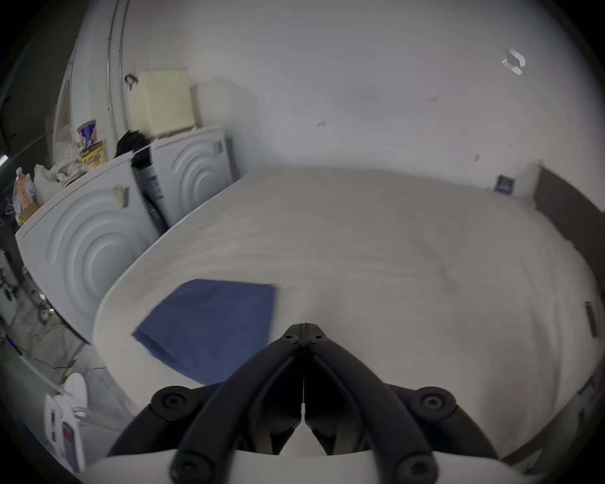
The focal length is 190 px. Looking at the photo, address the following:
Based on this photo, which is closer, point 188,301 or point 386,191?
point 188,301

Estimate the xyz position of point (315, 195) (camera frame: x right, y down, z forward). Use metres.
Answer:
(0.049, -0.170, 0.670)

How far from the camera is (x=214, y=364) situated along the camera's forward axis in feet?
0.74

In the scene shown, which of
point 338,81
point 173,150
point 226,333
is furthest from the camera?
point 338,81

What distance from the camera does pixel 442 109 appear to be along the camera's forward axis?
0.66 metres

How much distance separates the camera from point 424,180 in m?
0.81

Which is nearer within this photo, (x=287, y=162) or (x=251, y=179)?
(x=251, y=179)

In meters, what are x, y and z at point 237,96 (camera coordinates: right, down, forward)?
(-0.420, -0.955, 0.937)

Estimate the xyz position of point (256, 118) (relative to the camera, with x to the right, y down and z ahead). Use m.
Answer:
(-0.290, -0.793, 1.011)

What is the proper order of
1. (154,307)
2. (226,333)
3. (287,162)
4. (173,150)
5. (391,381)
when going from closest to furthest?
(391,381), (226,333), (154,307), (173,150), (287,162)

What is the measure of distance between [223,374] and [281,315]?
13.7cm

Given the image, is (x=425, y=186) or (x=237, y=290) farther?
(x=425, y=186)

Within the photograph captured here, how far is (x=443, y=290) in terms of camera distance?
0.974ft

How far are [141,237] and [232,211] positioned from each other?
430 mm

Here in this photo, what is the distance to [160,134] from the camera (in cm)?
76.0

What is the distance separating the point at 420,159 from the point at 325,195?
709 mm

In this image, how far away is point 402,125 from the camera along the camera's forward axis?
80.8 centimetres

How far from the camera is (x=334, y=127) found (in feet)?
3.07

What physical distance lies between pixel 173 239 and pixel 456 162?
1443 millimetres

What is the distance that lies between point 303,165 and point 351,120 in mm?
416

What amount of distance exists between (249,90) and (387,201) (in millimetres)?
1077

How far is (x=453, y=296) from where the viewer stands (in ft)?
0.92

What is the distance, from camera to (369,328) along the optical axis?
0.27 metres
